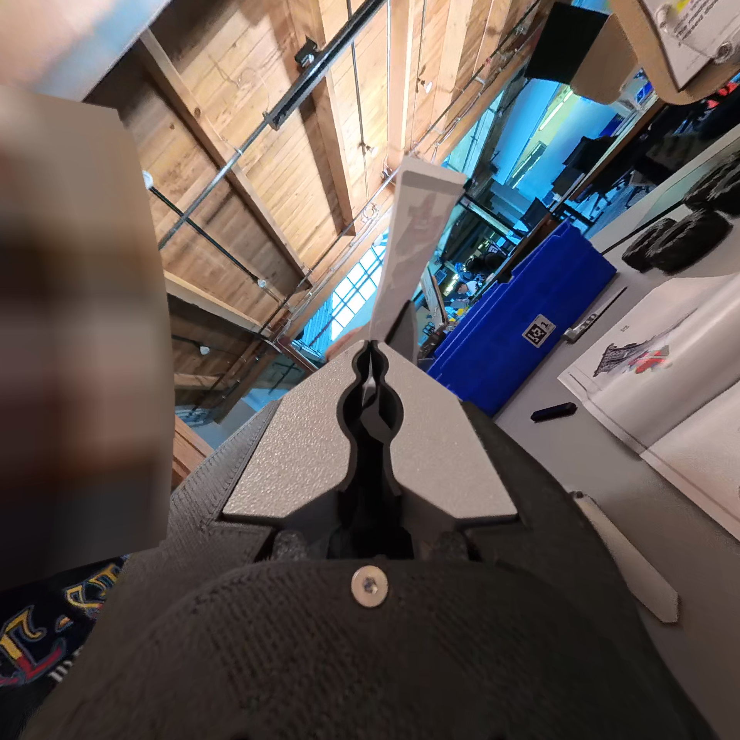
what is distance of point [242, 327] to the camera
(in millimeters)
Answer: It's about 4594 millimeters away.
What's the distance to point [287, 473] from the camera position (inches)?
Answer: Roughly 2.8 inches.
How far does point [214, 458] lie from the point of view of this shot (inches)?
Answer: 3.0 inches, roughly.
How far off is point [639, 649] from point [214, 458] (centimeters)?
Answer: Looks like 8.6 centimeters.
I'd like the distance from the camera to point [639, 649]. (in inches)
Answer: 1.8 inches.
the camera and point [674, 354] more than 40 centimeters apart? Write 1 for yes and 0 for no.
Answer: 0
